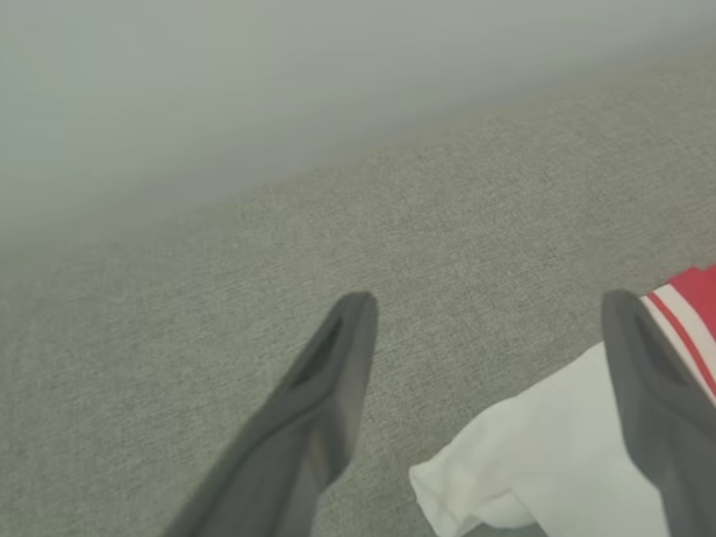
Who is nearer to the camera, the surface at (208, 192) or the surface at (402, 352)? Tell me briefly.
The surface at (402, 352), by the look of it.
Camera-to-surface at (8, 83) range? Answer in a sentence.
It's 17.8 inches away.
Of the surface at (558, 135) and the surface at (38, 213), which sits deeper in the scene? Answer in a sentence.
The surface at (38, 213) is further.
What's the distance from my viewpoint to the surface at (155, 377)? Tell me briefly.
Depth: 11.2 inches.
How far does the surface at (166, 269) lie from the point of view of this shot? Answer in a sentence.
That's 13.1 inches.
